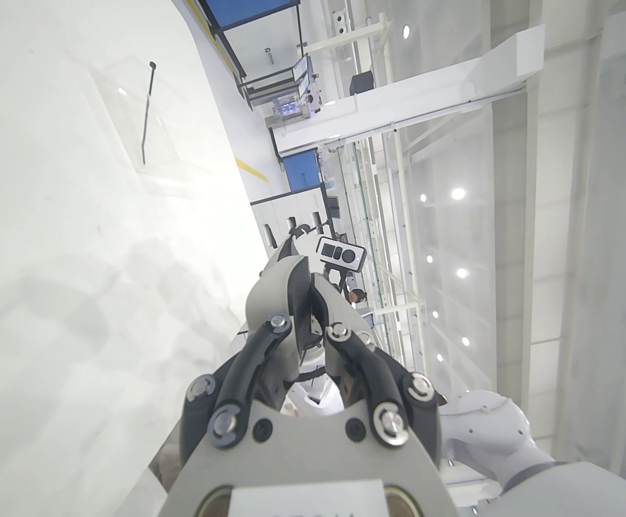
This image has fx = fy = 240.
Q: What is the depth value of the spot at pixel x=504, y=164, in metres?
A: approx. 2.529 m
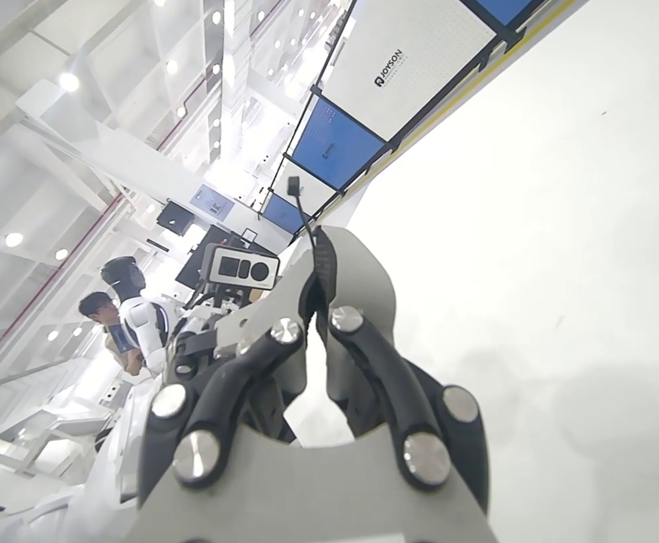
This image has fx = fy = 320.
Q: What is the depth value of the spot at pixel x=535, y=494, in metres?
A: approx. 0.149 m
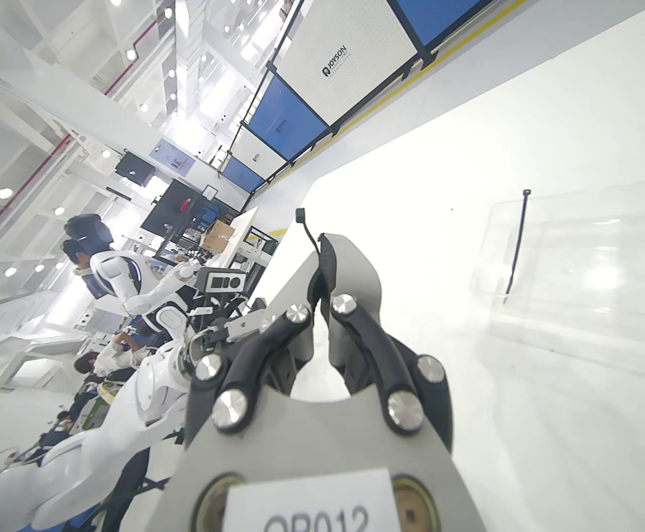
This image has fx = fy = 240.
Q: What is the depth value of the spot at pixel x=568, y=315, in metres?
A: approx. 0.170 m
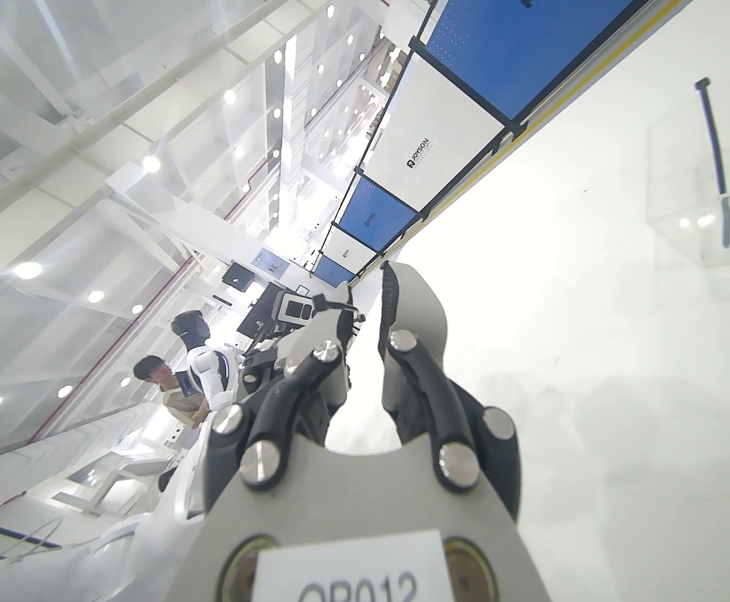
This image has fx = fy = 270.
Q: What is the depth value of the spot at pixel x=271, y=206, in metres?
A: approx. 7.591 m
